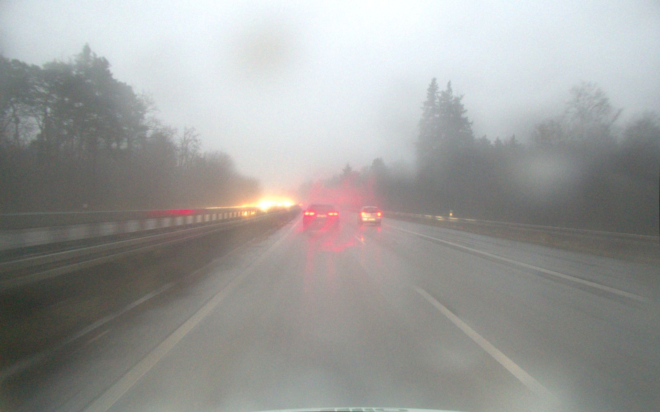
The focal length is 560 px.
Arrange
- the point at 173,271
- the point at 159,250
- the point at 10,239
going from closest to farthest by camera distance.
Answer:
the point at 10,239
the point at 173,271
the point at 159,250

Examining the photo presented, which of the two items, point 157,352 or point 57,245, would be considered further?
point 57,245

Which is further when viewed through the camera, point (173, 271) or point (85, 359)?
point (173, 271)

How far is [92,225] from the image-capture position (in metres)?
9.59

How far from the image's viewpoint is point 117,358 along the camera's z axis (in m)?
5.44

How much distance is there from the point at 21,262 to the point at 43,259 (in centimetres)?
47

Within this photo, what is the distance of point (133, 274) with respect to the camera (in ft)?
33.9

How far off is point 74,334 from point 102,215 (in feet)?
12.7

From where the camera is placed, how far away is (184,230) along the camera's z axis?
16306 millimetres

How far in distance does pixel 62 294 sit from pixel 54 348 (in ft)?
8.91

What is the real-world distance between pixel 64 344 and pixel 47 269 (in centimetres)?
192

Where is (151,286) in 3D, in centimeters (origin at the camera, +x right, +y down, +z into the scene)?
(-307, 133, 927)

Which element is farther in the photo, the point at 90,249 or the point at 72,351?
the point at 90,249

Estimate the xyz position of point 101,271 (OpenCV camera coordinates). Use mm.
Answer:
(-3802, 1069, 9018)

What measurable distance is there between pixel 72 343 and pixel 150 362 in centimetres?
90

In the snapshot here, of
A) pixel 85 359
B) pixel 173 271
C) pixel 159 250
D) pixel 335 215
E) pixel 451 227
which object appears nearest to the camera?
pixel 85 359

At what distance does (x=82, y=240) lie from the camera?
9.93m

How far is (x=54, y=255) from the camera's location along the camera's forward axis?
7683mm

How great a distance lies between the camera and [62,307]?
7.37 m

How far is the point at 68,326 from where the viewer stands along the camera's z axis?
5863 millimetres

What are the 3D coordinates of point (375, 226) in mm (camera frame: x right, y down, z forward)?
(3032, 1689, 41430)

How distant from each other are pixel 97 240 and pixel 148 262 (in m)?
1.34

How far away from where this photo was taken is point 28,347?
5.17 metres
